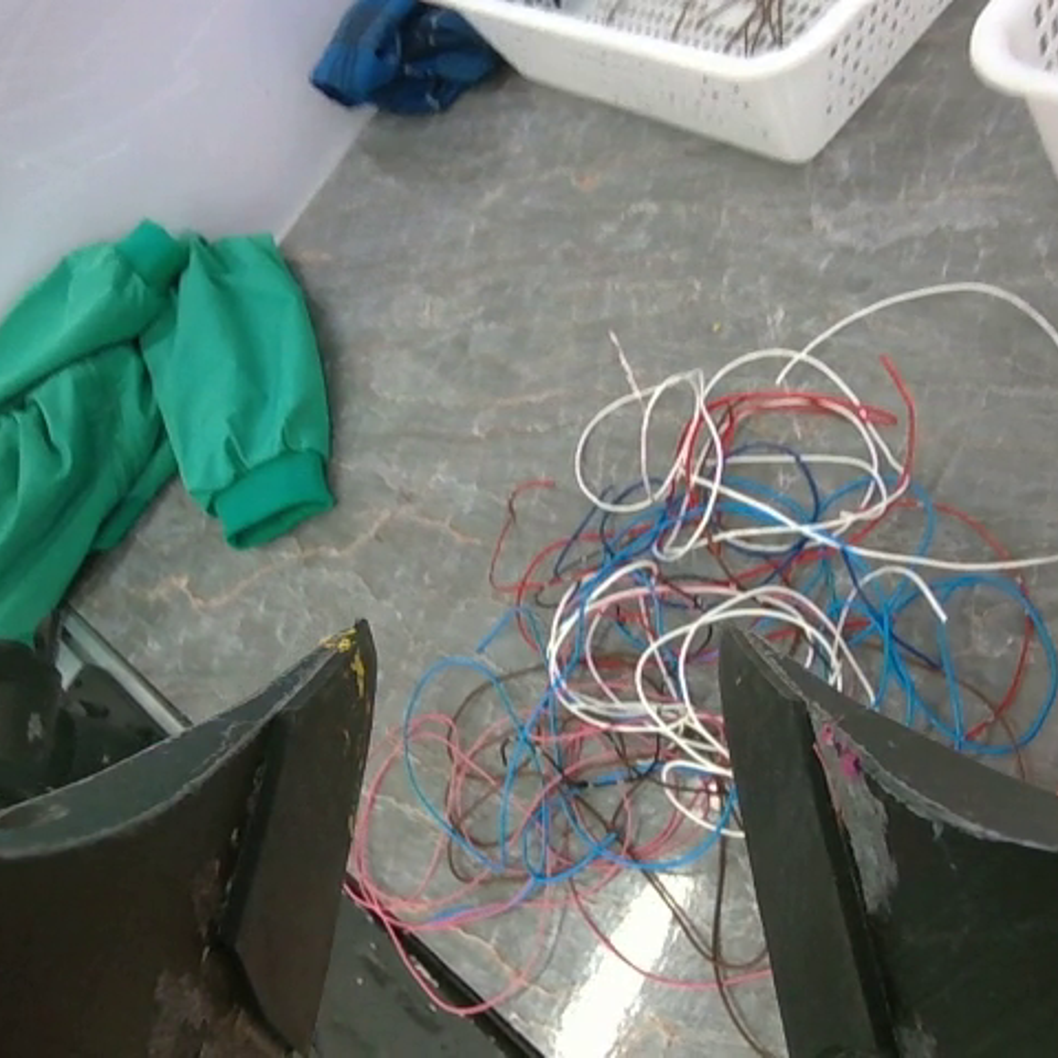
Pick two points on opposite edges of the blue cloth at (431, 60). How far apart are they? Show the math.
True size ≈ 13.8 cm
Opposite edges: (328, 46), (494, 69)
Size in pixels = √((494 - 328)² + (69 - 46)²) = 168 px
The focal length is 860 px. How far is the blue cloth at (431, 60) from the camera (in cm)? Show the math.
Distance from the camera = focal length × true size / size in pixels = 860 × 13.8 / 168 = 70.6 cm
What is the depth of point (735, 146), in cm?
54.0
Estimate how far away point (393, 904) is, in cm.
42.0
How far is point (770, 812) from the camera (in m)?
0.117
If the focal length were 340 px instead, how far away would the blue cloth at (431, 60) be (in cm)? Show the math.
Distance from the camera = focal length × true size / size in pixels = 340 × 13.8 / 168 = 27.9 cm
